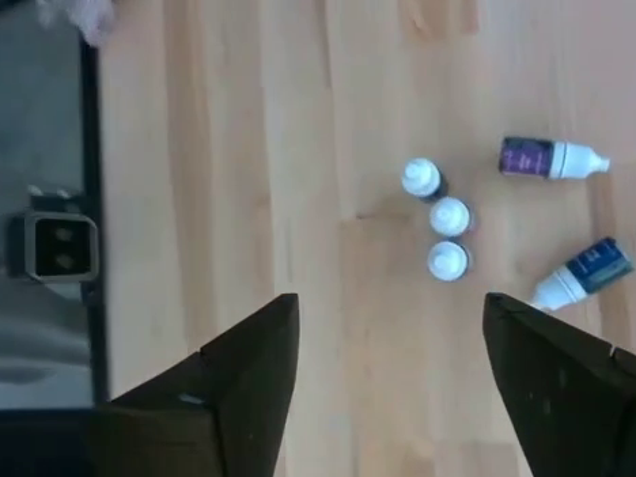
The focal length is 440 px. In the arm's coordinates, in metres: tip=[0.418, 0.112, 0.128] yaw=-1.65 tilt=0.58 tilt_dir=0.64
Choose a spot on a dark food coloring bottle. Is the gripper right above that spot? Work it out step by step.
Dark food coloring bottle: pixel (423, 181)
Going straight down, the gripper lands at: (480, 291)
Gap right in the image ≈ -0.018 m
Gap up in the image ≈ 0.052 m
Image right, in the arm's axes = (cos(yaw), sin(yaw)) = (cos(-1.65), sin(-1.65)) = (-0.079, -0.997)
Image up, in the arm's axes = (-sin(yaw), cos(yaw)) = (0.997, -0.079)
Move = gap right * image right + gap up * image up = -0.018 * (-0.079, -0.997) + 0.052 * (0.997, -0.079) = (0.053, 0.014) m
Target = tip + move = (0.418, 0.112) + (0.053, 0.014) = (0.471, 0.126) m
Length of the move = sqrt(0.053^2 + 0.014^2) = 0.055 m
Lined up (within 0.02 m)? 0.055 >= 0.02, so no
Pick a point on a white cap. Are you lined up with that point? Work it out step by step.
White cap: pixel (447, 257)
Going straight down, the gripper lands at: (480, 291)
Gap right in the image ≈ -0.008 m
Gap up in the image ≈ 0.017 m
Image right, in the arm's axes = (cos(yaw), sin(yaw)) = (cos(-1.65), sin(-1.65)) = (-0.079, -0.997)
Image up, in the arm's axes = (-sin(yaw), cos(yaw)) = (0.997, -0.079)
Move = gap right * image right + gap up * image up = -0.008 * (-0.079, -0.997) + 0.017 * (0.997, -0.079) = (0.018, 0.007) m
Target = tip + move = (0.418, 0.112) + (0.018, 0.007) = (0.436, 0.119) m
Length of the move = sqrt(0.018^2 + 0.007^2) = 0.019 m
Lined up (within 0.02 m)? 0.019 < 0.02, so yes
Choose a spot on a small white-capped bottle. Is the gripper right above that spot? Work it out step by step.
Small white-capped bottle: pixel (546, 158)
Going straight down, the gripper lands at: (480, 291)
Gap right in the image ≈ 0.034 m
Gap up in the image ≈ 0.063 m
Image right, in the arm's axes = (cos(yaw), sin(yaw)) = (cos(-1.65), sin(-1.65)) = (-0.079, -0.997)
Image up, in the arm's axes = (-sin(yaw), cos(yaw)) = (0.997, -0.079)
Move = gap right * image right + gap up * image up = 0.034 * (-0.079, -0.997) + 0.063 * (0.997, -0.079) = (0.060, -0.039) m
Target = tip + move = (0.418, 0.112) + (0.060, -0.039) = (0.478, 0.073) m
Length of the move = sqrt(0.060^2 + (-0.039)^2) = 0.072 m
Lined up (within 0.02 m)? 0.072 >= 0.02, so no
